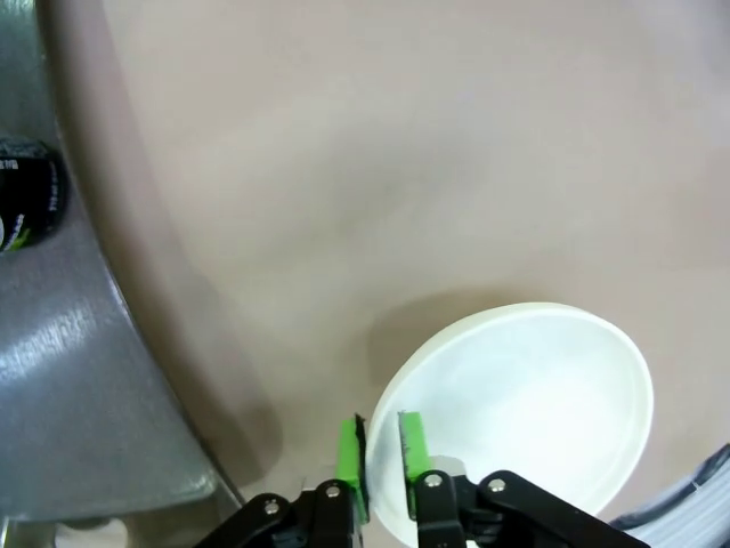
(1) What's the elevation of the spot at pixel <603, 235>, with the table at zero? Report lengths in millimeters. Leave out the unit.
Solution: 0
